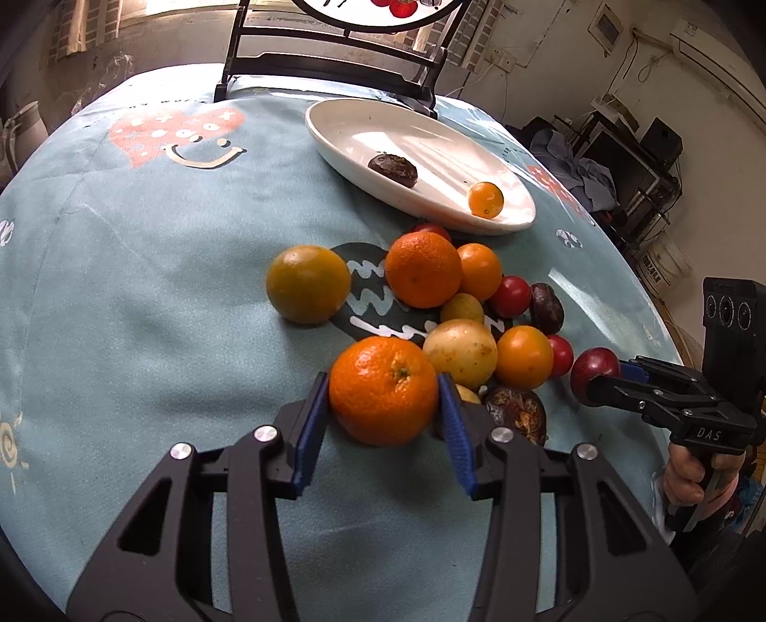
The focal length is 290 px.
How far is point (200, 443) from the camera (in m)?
0.094
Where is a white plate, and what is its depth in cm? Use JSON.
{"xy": [349, 130], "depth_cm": 28.7}
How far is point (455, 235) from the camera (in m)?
0.232
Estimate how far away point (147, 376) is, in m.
0.098
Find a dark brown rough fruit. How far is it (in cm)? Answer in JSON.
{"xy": [395, 167], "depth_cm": 21.8}
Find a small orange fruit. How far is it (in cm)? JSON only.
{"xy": [384, 389], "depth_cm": 9.8}
